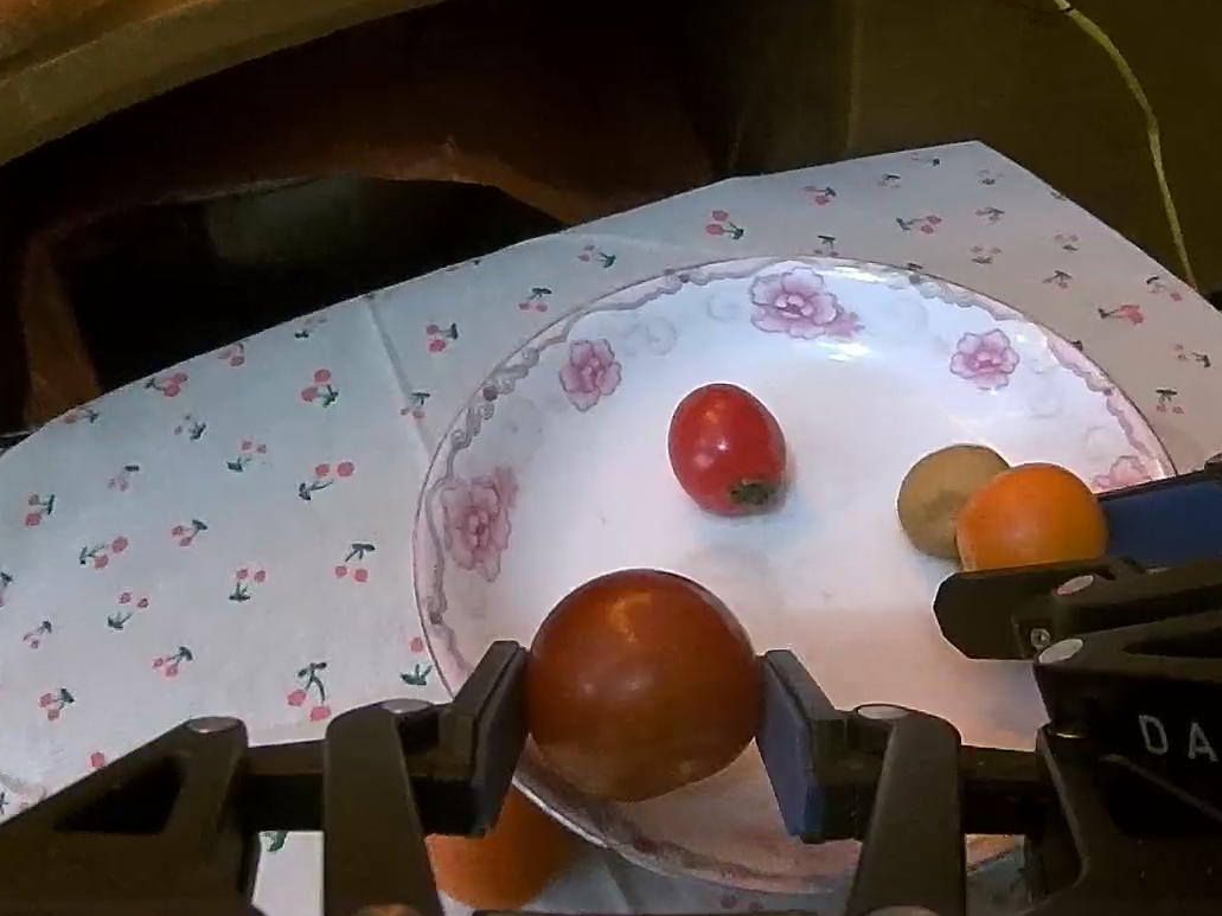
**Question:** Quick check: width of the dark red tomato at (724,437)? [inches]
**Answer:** 1.1

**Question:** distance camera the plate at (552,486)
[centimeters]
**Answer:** 23.1

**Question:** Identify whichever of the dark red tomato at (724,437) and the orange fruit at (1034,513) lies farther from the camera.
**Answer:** dark red tomato

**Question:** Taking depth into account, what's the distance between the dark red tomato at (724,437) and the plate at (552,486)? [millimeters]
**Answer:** 48

